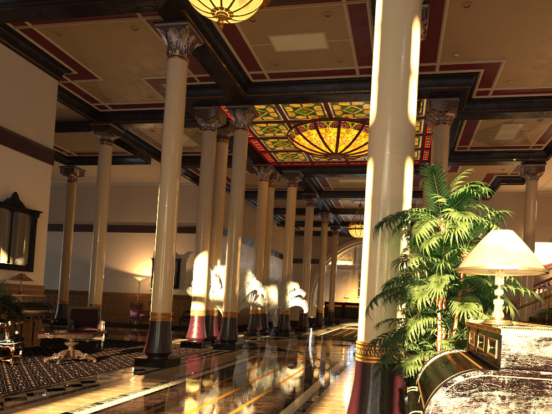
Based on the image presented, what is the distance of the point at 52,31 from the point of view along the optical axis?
10331mm

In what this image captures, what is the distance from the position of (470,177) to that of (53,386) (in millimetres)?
16047

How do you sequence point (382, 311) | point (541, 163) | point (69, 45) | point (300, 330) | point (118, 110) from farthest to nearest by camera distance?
point (300, 330), point (541, 163), point (118, 110), point (69, 45), point (382, 311)

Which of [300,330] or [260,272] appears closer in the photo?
[260,272]

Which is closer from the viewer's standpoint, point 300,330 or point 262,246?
point 262,246

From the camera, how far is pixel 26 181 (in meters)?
10.6

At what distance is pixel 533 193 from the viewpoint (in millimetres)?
14954

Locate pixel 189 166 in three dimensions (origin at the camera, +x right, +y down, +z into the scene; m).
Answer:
(-3.07, -1.38, 17.98)

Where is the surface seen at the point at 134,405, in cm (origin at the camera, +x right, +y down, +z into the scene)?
(-151, 213, 505)

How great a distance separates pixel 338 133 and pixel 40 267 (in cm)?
803

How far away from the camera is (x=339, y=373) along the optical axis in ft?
26.1

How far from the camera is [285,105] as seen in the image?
12837mm

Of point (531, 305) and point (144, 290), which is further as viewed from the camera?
point (144, 290)

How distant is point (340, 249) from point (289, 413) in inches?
1112

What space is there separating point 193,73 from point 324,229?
14.3 meters

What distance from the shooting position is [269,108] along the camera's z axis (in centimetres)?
1312

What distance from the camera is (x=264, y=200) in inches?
665

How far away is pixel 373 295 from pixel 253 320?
43.2 feet

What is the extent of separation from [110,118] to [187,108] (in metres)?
2.77

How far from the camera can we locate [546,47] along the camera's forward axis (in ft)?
30.8

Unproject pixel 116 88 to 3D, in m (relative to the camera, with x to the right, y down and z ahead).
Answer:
(-3.87, -2.80, 12.68)

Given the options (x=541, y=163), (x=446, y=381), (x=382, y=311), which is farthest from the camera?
(x=541, y=163)

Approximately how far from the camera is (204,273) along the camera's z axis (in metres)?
11.8
